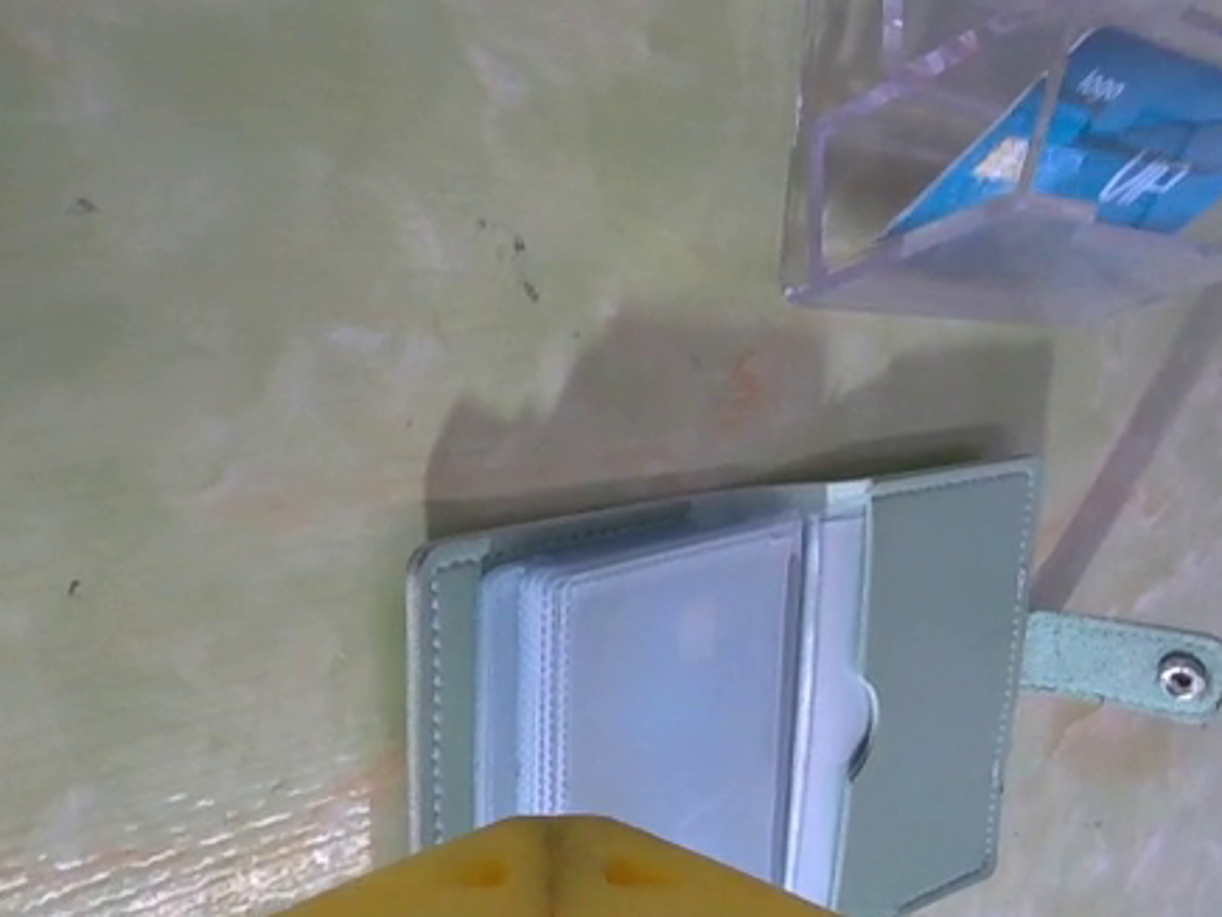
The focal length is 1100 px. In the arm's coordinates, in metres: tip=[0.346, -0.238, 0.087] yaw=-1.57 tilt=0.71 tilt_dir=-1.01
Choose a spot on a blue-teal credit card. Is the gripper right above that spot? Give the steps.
Blue-teal credit card: pixel (1153, 133)
Where the gripper would land: (249, 605)
Offset right in the image ≈ 0.155 m
Offset up in the image ≈ 0.072 m
Image right, in the arm's axes = (cos(yaw), sin(yaw)) = (cos(-1.57), sin(-1.57)) = (0.001, -1.000)
Image up, in the arm's axes = (-sin(yaw), cos(yaw)) = (1.000, 0.001)
Move = offset right × image right + offset up × image up = 0.155 × (0.001, -1.000) + 0.072 × (1.000, 0.001) = (0.072, -0.155) m
Goal = tip + move = (0.346, -0.238) + (0.072, -0.155) = (0.418, -0.393) m
Length of the move = √(0.072² + (-0.155)²) = 0.171 m
Lined up (within 0.02 m)? 0.171 ≥ 0.02, so no
